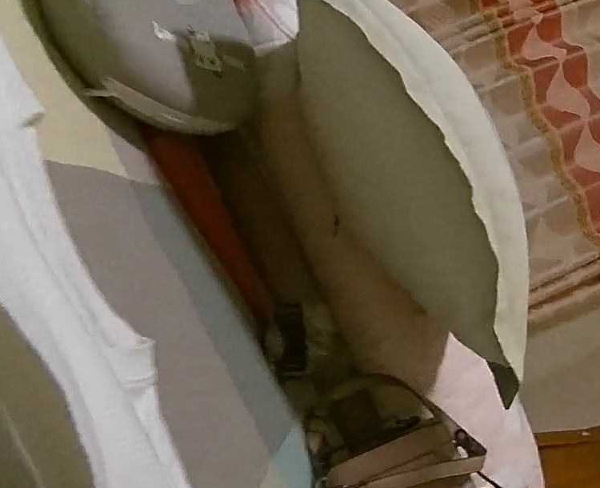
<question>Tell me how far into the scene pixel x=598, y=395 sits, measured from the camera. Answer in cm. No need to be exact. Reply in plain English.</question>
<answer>Seen from the camera, pixel x=598, y=395 lies at a depth of 186 cm.</answer>
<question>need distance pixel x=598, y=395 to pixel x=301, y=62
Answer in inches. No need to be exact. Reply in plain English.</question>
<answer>The 3D distance between pixel x=598, y=395 and pixel x=301, y=62 comes to 71 in.</answer>
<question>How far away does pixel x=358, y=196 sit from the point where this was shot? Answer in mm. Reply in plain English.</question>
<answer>Seen from the camera, pixel x=358, y=196 lies at a depth of 561 mm.</answer>
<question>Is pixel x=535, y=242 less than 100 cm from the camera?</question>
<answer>no</answer>
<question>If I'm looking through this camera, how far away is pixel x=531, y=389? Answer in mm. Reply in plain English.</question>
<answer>The depth of pixel x=531, y=389 is 2208 mm.</answer>
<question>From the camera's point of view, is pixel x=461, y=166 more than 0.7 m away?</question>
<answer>no</answer>
